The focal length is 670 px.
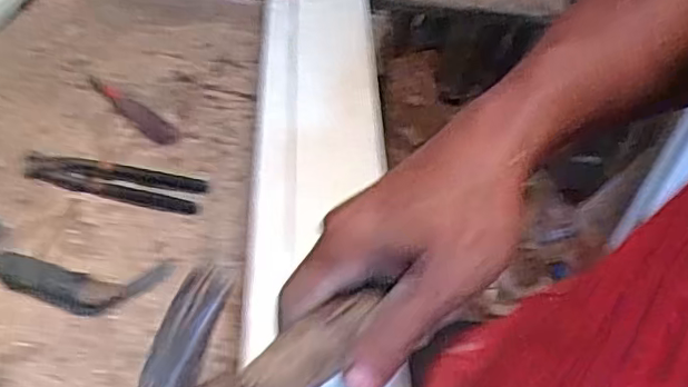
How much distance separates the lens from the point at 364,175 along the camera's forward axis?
0.82m

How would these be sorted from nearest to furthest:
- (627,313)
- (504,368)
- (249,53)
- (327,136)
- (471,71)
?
(627,313) → (504,368) → (327,136) → (249,53) → (471,71)

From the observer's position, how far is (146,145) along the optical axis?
2.641ft

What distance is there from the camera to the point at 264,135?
70.6 centimetres

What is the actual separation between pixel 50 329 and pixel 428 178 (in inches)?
19.12

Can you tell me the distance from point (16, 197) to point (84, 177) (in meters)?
0.08

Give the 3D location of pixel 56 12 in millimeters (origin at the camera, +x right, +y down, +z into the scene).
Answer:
(-441, -277, 1009)

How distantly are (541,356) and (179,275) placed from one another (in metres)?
0.48

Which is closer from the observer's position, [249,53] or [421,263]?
[421,263]

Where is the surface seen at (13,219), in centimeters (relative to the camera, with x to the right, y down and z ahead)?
(-36.5, 2.9, 72.3)

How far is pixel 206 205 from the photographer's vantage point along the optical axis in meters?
0.74

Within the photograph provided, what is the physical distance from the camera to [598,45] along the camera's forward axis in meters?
0.34

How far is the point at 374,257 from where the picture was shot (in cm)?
29.2

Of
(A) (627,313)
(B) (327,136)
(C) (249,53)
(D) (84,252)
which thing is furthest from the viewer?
(C) (249,53)

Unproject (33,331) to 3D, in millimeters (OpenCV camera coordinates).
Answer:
(-301, 135, 634)

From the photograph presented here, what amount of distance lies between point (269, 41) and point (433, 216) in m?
0.56

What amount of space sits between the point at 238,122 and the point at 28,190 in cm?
25.8

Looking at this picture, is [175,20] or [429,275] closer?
[429,275]

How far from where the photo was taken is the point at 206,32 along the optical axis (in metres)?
0.95

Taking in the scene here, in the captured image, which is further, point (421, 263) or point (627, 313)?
point (421, 263)

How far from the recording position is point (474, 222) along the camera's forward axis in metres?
0.29

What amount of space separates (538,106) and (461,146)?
3.9cm

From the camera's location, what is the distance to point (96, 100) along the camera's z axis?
2.797 ft
